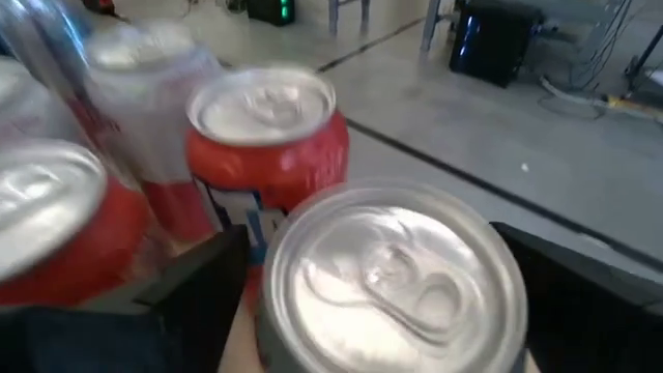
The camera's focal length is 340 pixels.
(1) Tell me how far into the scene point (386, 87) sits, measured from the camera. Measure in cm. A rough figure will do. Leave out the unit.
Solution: 210
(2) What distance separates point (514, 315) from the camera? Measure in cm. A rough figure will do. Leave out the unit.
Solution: 7
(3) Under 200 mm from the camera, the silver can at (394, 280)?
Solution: yes
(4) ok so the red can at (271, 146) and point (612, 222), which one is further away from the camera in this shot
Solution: point (612, 222)
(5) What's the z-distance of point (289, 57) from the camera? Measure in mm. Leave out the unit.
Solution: 2472
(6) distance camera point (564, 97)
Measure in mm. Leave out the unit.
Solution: 2000
